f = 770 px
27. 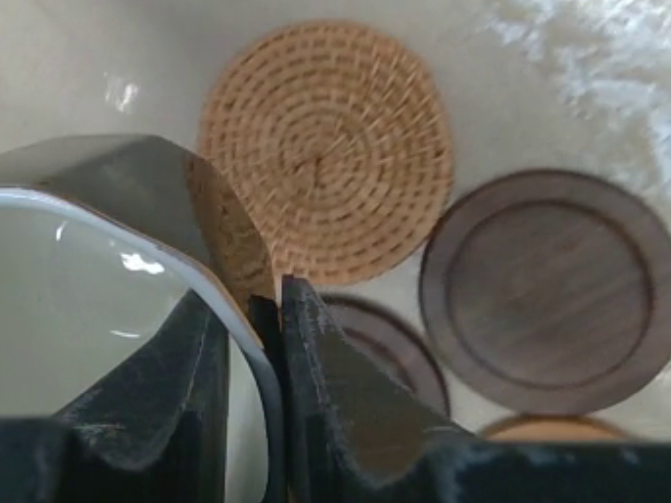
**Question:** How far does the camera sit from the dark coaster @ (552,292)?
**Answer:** The camera is separated from the dark coaster @ (552,292) by 28 centimeters.

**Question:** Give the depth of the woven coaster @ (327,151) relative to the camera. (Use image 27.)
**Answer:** The estimated depth of the woven coaster @ (327,151) from the camera is 28 centimeters.

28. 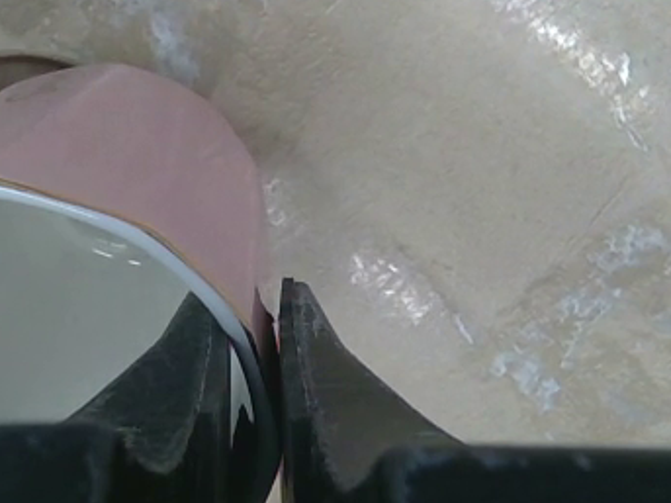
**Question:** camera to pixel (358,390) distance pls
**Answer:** Pixel (358,390) is at a depth of 9 centimeters.

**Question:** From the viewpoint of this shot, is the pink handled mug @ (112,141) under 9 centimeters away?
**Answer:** No

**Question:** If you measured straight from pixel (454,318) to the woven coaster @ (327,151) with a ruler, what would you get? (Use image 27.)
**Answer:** A straight line from pixel (454,318) to the woven coaster @ (327,151) would be 8 centimeters long.

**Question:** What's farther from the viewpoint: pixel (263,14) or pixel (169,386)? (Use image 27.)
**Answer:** Measured from the camera, the farther of pixel (263,14) and pixel (169,386) is pixel (263,14).

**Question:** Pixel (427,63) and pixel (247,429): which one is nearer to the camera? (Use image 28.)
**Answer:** Between pixel (427,63) and pixel (247,429), the one closer to the camera is pixel (247,429).

